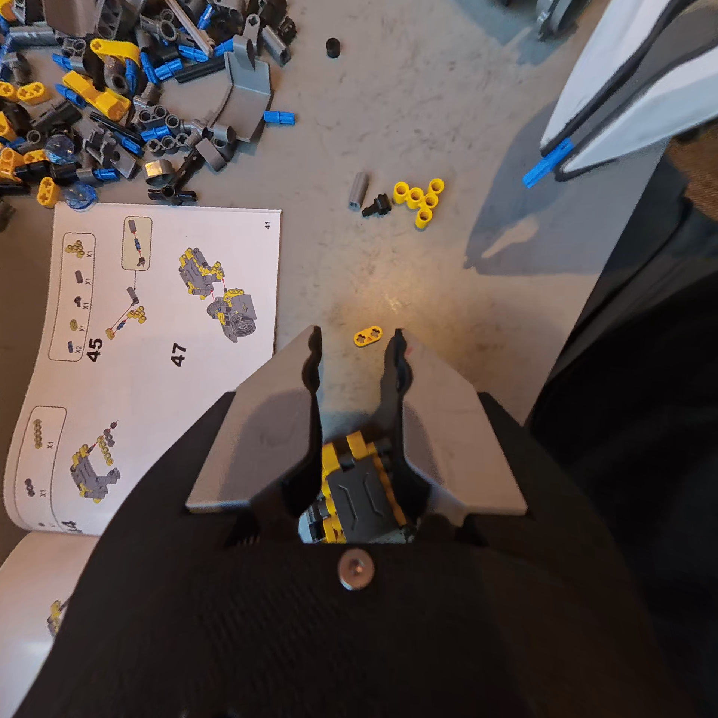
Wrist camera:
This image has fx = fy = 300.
(1) I want to know how far the open instruction booklet at [155, 330] is from the camera.
A) 16 centimeters
B) 60 centimeters
C) 39 centimeters
D) 25 centimeters
Solution: A
(2) Find the depth of the small yellow two-hole link at [368, 336].
A) 16 centimeters
B) 7 centimeters
C) 35 centimeters
Solution: A
(3) Please give distance of the open instruction booklet at [155, 330] from the black connector at [377, 206].
A) 28 centimeters
B) 41 centimeters
C) 20 centimeters
D) 14 centimeters
Solution: D
(4) More than 10 centimeters between the camera and the point at [174, 371]?
A) No
B) Yes
Solution: B
(5) How far is the point at [289, 264] located from the small yellow two-hole link at [368, 336]?
A) 10 centimeters
B) 6 centimeters
Solution: B
